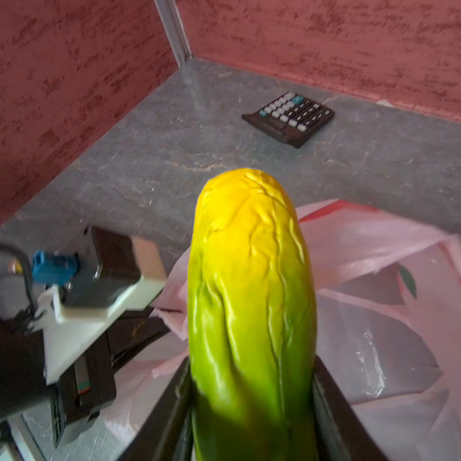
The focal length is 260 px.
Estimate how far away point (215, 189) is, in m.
0.099
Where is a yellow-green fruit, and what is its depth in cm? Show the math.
Pixel: (250, 282)
Edges: (188, 315), (315, 314)
Size in the image = √((315 - 188)² + (315 - 314)²) = 127 px
Physical size ≈ 4.0 cm
Distance = focal length × physical size / size in the image = 260 × 4.0 / 127 = 8.2 cm
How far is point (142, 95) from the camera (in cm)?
71.9
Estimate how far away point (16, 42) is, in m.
0.480
